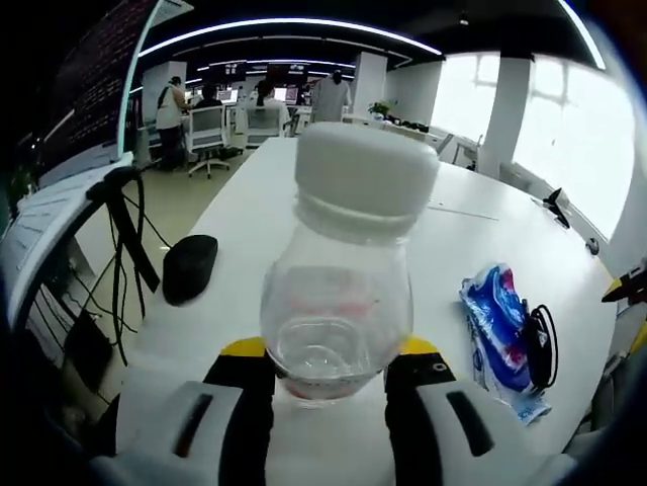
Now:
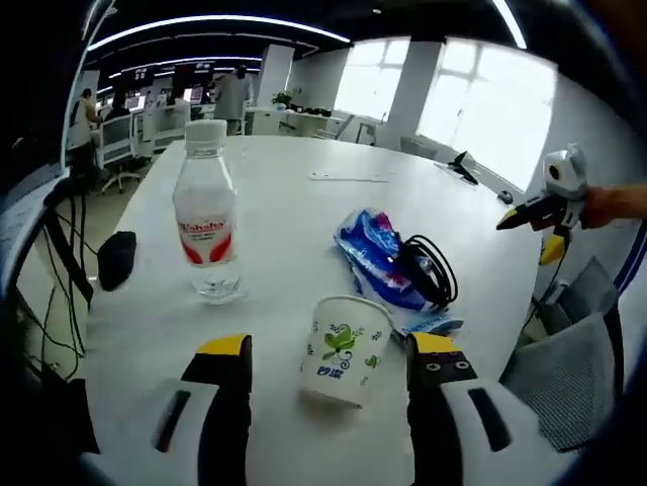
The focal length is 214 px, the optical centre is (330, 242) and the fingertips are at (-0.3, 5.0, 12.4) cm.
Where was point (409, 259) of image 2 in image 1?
[533, 337]
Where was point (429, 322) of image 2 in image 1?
[527, 408]
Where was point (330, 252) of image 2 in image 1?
[452, 309]
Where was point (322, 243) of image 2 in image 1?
[445, 295]
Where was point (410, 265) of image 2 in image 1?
[532, 343]
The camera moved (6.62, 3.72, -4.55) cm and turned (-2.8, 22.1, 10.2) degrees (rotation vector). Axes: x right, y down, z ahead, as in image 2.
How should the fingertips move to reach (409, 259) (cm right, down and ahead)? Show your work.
Match in image 1: (533, 337)
Lens distortion: too large to triangulate
Estimated depth ≈ 25.3 cm
Right of the camera ≈ 9.9 cm
Down from the camera ≈ 2.1 cm
Offset = (right, down, depth) − fingertips = (9.9, 2.1, 25.3) − (-0.3, 5.0, 12.4) = (10.2, -2.9, 12.9) cm
Is that point where the fingertips would close? no
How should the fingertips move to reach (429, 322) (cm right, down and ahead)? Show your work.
Match in image 1: (527, 408)
Lens distortion: too large to triangulate
Estimated depth ≈ 21.7 cm
Right of the camera ≈ 11.5 cm
Down from the camera ≈ 9.3 cm
Offset = (right, down, depth) − fingertips = (11.5, 9.3, 21.7) − (-0.3, 5.0, 12.4) = (11.8, 4.3, 9.3) cm
Is that point where the fingertips would close? no
